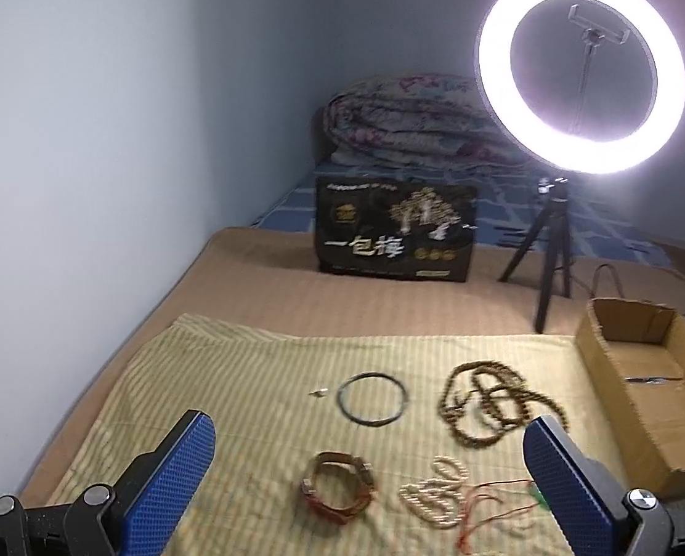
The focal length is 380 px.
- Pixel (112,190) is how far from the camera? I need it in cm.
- 41.1 cm
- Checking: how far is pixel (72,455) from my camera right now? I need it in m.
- 0.287 m
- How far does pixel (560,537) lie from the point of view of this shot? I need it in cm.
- 21.3 cm
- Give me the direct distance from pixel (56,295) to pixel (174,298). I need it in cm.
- 20.7 cm
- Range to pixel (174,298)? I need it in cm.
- 53.0 cm
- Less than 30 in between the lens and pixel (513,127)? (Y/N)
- Y
